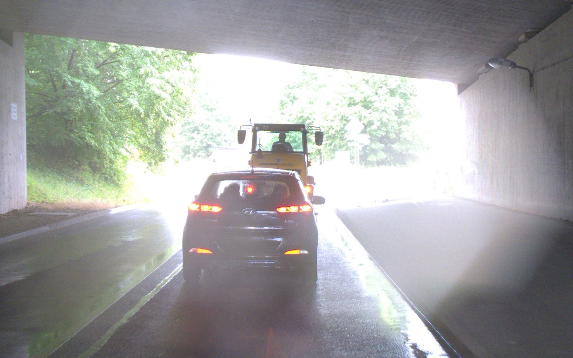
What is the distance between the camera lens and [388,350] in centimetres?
853

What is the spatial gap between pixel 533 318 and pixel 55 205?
22.3m

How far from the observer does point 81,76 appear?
121ft

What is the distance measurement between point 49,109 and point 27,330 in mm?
33081

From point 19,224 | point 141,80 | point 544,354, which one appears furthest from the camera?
point 141,80

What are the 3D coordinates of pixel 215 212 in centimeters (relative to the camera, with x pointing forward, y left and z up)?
(1230, 83, -44)

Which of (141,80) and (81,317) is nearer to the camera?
(81,317)

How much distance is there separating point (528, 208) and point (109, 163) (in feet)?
64.4

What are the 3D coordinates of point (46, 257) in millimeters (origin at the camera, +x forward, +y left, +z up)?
(15972, 3720, -1283)

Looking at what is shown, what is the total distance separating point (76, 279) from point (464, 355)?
6.85 metres

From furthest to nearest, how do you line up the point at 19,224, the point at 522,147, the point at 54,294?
the point at 522,147, the point at 19,224, the point at 54,294

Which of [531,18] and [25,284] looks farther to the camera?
[531,18]

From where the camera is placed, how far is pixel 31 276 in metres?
13.9

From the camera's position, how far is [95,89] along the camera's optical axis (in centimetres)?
3508

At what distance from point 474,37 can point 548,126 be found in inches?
162

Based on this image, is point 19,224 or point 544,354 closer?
point 544,354

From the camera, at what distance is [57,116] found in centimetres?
4153

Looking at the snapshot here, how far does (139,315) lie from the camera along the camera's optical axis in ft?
33.4

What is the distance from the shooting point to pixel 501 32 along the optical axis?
90.7 ft

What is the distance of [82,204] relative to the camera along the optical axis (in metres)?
30.4

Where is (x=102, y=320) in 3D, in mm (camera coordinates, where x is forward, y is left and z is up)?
(9935, 1770, -1399)

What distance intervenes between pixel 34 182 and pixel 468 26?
13.1m

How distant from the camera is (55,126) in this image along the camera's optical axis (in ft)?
134
